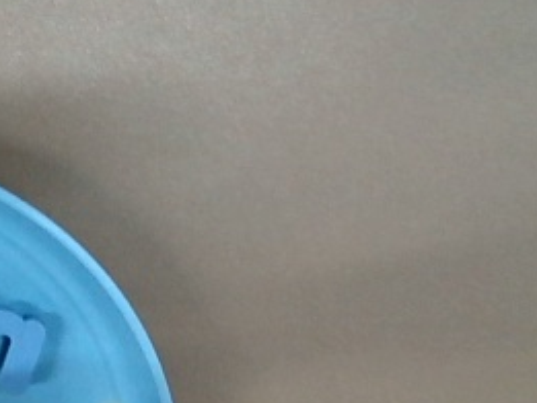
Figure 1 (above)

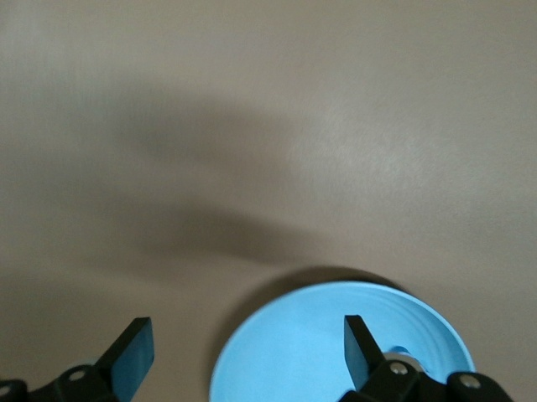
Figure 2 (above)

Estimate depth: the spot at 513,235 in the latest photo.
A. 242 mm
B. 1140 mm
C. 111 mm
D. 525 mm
A
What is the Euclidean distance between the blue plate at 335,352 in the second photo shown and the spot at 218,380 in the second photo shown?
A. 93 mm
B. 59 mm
A
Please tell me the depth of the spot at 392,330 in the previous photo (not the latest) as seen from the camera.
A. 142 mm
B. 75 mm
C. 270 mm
C
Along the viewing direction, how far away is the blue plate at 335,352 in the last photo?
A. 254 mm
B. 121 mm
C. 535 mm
A
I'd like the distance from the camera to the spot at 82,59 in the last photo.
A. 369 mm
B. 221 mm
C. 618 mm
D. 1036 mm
B
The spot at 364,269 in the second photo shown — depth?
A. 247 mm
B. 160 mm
A
